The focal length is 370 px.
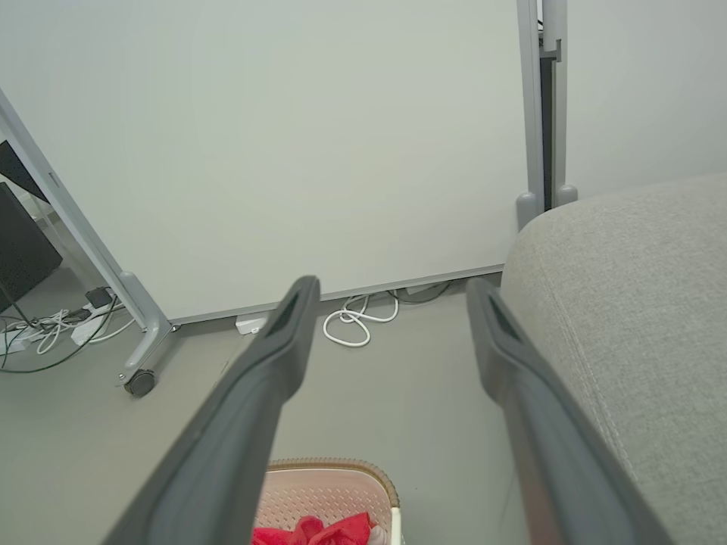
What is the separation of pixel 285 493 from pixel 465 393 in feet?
1.11

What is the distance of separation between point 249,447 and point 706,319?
0.974 ft

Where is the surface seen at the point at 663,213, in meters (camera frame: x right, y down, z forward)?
(0.294, -0.059, 0.335)

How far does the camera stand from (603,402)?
8.99 inches

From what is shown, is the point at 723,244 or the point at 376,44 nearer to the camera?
the point at 723,244

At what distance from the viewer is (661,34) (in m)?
0.52

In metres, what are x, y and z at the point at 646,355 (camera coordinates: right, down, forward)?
(0.188, 0.056, 0.229)

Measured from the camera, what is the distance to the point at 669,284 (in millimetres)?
261

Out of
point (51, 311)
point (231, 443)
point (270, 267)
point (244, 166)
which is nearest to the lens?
point (231, 443)

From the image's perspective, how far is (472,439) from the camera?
1.929ft

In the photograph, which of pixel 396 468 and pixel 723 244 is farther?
pixel 396 468

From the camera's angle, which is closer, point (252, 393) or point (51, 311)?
point (252, 393)

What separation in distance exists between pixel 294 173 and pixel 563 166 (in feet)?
1.71

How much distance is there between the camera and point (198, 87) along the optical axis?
26.75 inches

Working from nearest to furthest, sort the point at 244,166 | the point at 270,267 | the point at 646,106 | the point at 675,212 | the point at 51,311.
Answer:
1. the point at 675,212
2. the point at 646,106
3. the point at 244,166
4. the point at 270,267
5. the point at 51,311

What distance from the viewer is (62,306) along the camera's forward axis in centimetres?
156.3

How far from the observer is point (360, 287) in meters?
0.89

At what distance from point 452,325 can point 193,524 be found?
0.80 metres

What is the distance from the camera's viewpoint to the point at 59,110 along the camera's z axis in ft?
2.42

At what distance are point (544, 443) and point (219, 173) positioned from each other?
2.658 feet

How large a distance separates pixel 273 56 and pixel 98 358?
1.00 m

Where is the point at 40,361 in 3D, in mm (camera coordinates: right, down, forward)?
(-1005, 277, 1204)

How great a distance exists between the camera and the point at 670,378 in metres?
0.21
